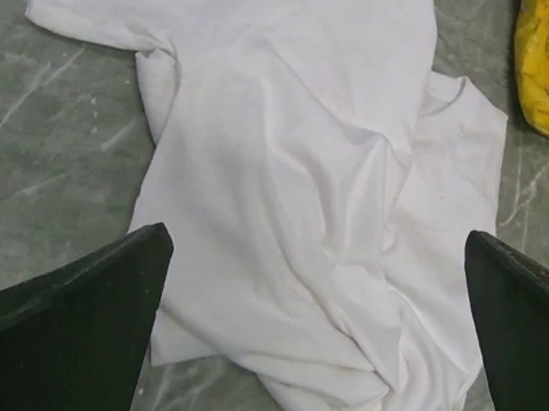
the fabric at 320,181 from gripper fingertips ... 0.173m
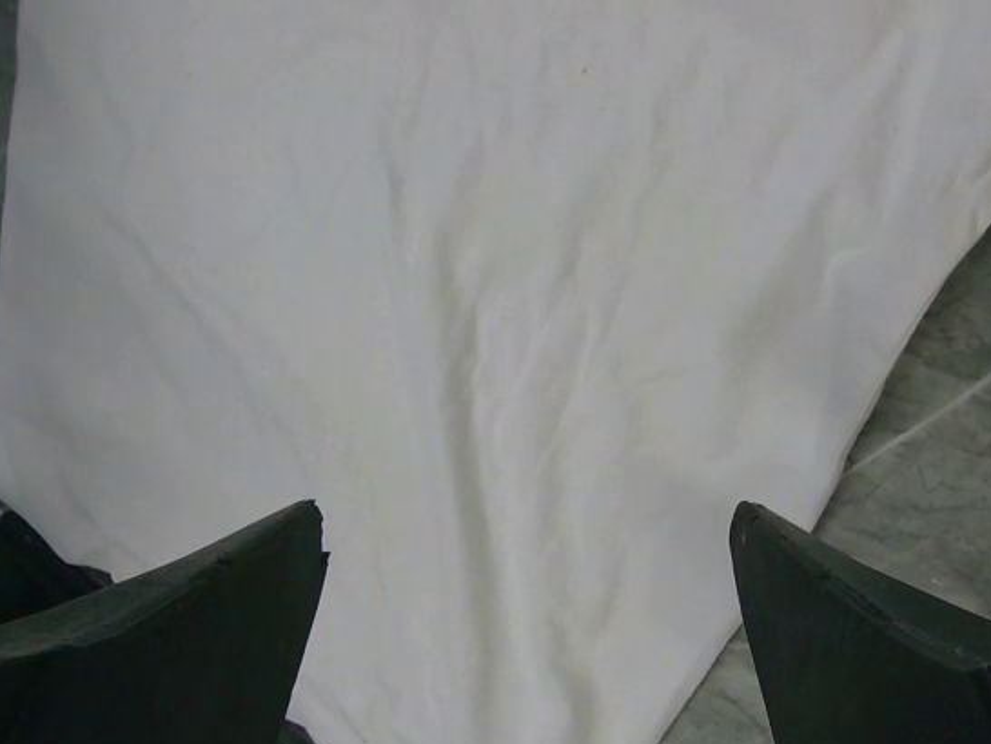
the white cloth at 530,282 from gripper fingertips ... 0.154m
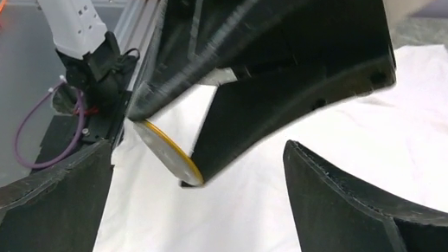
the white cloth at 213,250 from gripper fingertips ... 0.345m
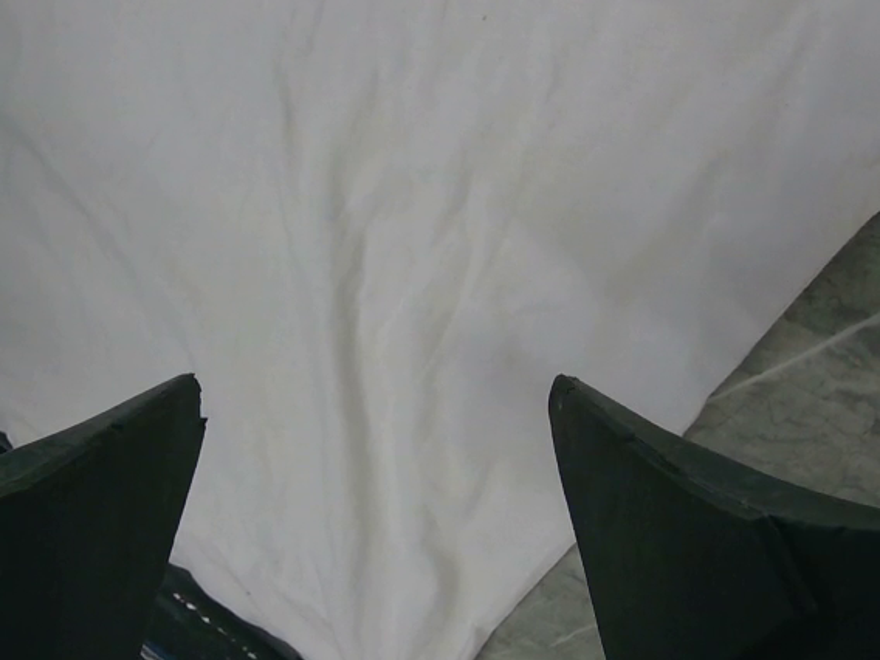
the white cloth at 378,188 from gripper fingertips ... 0.134m
